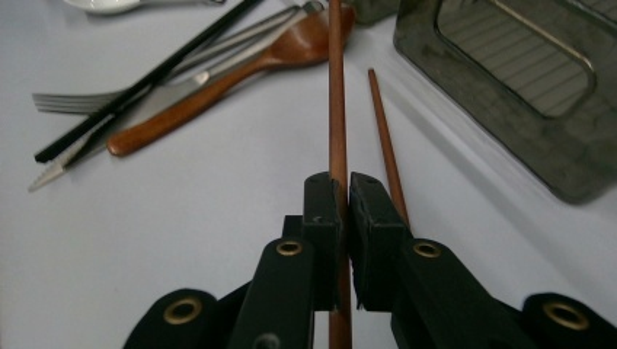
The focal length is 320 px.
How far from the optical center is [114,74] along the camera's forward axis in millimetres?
231

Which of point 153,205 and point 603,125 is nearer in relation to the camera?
point 603,125

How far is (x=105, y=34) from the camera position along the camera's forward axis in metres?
0.26

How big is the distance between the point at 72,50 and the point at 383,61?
9.64 inches

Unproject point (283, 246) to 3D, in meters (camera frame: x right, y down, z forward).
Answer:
(-0.006, 0.016, 0.069)

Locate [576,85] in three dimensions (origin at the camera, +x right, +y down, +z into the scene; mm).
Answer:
(108, -36, 127)

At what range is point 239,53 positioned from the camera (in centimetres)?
22.3

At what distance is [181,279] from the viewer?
0.15m

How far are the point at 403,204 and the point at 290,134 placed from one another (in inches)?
3.00

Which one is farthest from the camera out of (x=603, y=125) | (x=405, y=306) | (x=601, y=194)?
(x=601, y=194)

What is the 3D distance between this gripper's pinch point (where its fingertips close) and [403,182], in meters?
0.07

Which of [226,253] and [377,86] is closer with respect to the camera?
[226,253]

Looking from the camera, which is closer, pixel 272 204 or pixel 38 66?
pixel 272 204

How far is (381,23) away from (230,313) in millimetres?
235

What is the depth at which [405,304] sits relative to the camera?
6.8 centimetres

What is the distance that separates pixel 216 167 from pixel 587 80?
0.17 metres

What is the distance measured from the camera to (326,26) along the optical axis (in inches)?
8.31

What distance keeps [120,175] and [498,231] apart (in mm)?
207

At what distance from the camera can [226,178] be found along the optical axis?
176mm

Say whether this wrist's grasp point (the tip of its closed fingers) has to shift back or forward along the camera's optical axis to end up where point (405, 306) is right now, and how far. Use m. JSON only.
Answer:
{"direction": "back", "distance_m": 0.045}

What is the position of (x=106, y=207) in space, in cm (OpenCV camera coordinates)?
(-11.1, 1.8, 17.4)

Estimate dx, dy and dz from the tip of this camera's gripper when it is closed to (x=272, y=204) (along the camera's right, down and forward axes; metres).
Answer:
(-0.027, 0.009, 0.053)

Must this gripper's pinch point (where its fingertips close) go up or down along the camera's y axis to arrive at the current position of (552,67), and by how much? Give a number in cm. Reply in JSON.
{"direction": "up", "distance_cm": 5.2}

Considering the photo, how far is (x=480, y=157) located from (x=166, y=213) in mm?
174

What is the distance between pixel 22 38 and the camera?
0.27 metres

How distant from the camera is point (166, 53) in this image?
0.24 metres

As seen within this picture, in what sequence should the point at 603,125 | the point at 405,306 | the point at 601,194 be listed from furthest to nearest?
the point at 601,194 > the point at 603,125 > the point at 405,306
